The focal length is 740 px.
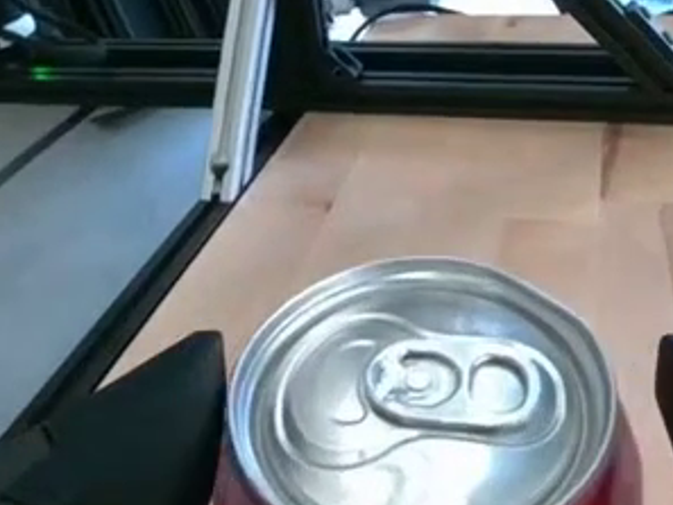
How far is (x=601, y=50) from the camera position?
1.450ft

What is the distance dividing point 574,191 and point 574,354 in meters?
0.279

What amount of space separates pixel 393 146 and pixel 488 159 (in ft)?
0.189

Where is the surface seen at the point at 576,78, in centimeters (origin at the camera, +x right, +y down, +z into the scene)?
(14.5, -10.5, 43.2)

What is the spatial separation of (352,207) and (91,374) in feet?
0.486

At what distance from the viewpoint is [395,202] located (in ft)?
1.233

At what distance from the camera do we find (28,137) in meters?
2.261

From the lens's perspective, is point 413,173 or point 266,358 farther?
point 413,173

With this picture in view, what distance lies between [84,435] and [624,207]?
32.2cm

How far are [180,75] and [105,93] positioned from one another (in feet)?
0.188

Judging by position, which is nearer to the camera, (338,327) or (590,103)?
(338,327)

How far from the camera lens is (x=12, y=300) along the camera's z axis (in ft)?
5.143

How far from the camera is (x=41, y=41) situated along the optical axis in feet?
1.751

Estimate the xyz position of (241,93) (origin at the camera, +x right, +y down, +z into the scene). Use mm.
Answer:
(-51, -87, 406)

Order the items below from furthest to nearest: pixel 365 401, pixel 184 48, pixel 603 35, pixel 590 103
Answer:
1. pixel 184 48
2. pixel 590 103
3. pixel 603 35
4. pixel 365 401

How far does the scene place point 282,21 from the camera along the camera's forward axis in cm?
44.3

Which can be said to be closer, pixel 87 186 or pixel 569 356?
pixel 569 356

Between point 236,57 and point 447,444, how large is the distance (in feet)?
1.148

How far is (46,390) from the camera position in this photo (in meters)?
0.298

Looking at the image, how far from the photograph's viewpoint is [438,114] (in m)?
0.452

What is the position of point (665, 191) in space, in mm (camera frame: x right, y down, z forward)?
(163, -30, 353)

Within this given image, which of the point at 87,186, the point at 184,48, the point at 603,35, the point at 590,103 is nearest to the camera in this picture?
the point at 603,35

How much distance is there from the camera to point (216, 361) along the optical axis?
0.329 feet
